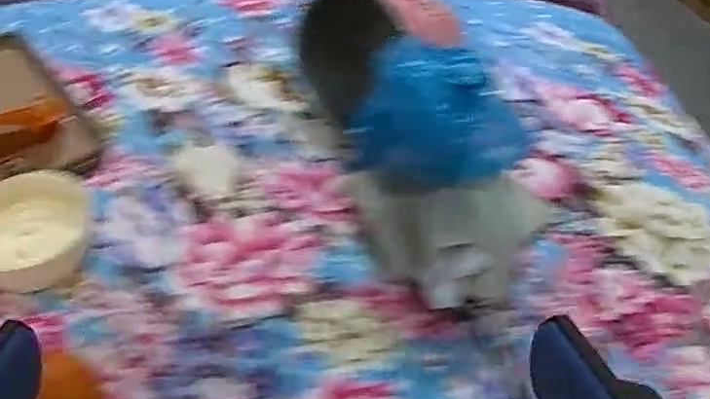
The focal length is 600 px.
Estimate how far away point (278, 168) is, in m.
0.29
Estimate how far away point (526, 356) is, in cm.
20.0
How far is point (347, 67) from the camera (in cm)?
31.6
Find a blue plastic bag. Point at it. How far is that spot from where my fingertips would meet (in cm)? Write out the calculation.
Where the fingertips would meet: at (281, 302), depth ≈ 13.1 cm
Blue plastic bag: at (429, 124), depth ≈ 21.1 cm
Ahead = object depth − fingertip depth = 21.1 − 13.1 = 8.0 cm
Right of the fingertips ≈ 5.3 cm
Down from the fingertips ≈ -4.3 cm
Straight-line distance = √(ahead² + right² + down²) = √(8.0² + 5.3² + (-4.3)²) = 10.5 cm
